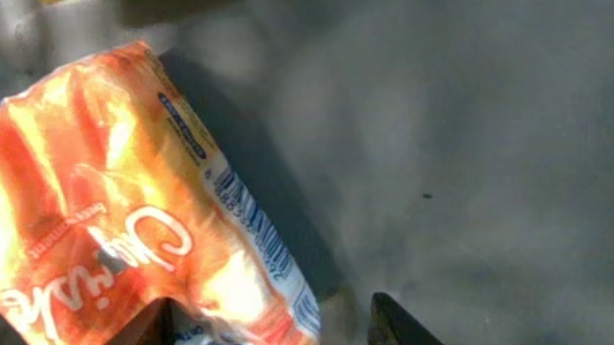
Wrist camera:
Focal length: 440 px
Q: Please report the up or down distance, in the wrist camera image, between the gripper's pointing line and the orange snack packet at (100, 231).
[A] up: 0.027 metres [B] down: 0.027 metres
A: A
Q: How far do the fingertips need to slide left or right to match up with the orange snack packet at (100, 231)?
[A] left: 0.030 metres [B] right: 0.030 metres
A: A
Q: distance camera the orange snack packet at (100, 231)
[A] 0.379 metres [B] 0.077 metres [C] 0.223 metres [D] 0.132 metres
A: B
